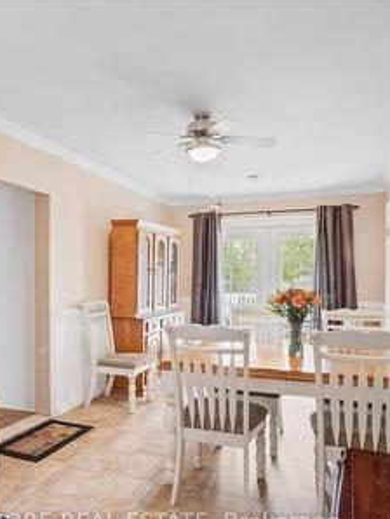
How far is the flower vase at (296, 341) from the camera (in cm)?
286.9
